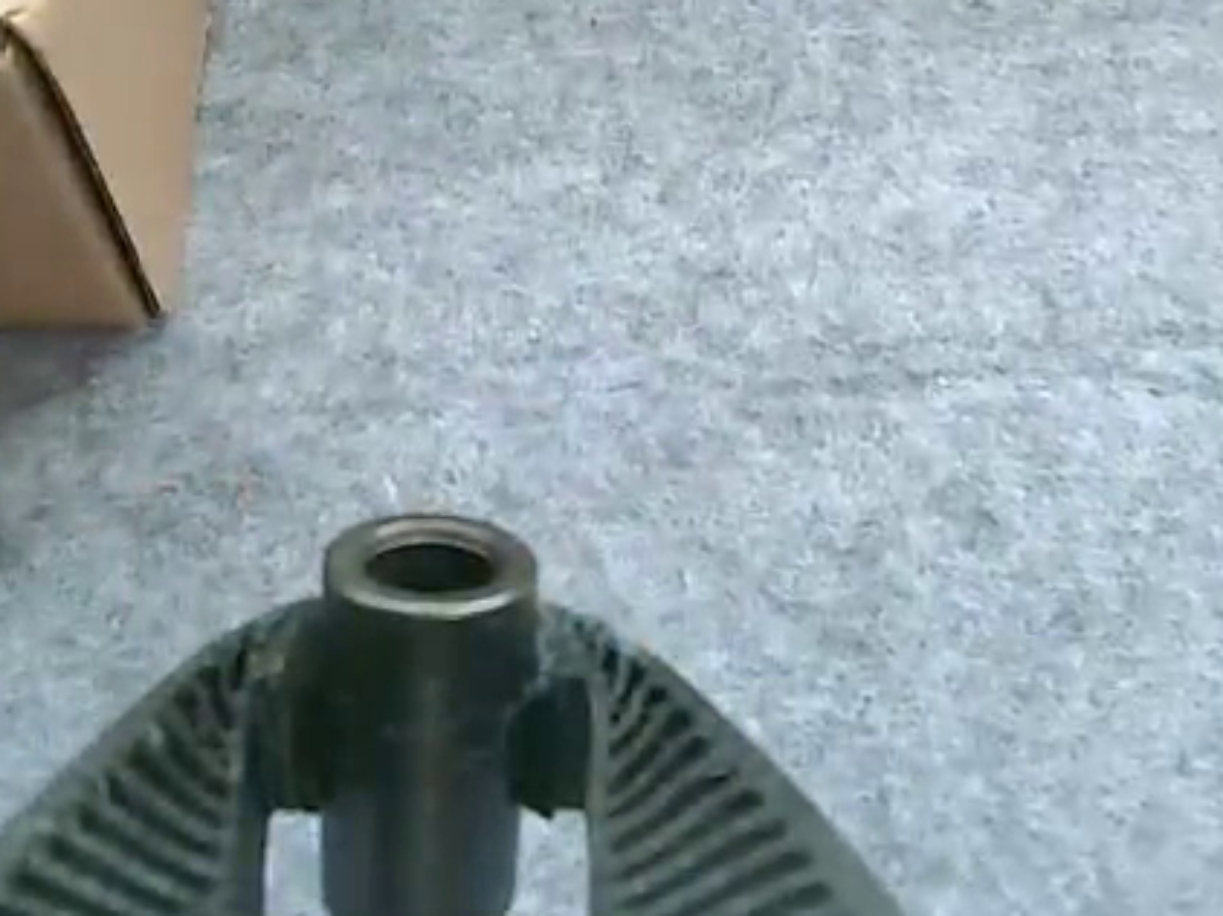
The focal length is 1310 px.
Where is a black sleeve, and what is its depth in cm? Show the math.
Pixel: (421, 705)
Edge pixels: (289, 718), (516, 745)
Span in pixels = √((516 - 289)² + (745 - 718)²) = 229 px
Actual span ≈ 1.9 cm
Depth = focal length · actual span / span in pixels = 1310 · 1.9 / 229 = 10.9 cm
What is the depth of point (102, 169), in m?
0.169
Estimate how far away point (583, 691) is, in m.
0.112
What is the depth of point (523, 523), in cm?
18.4
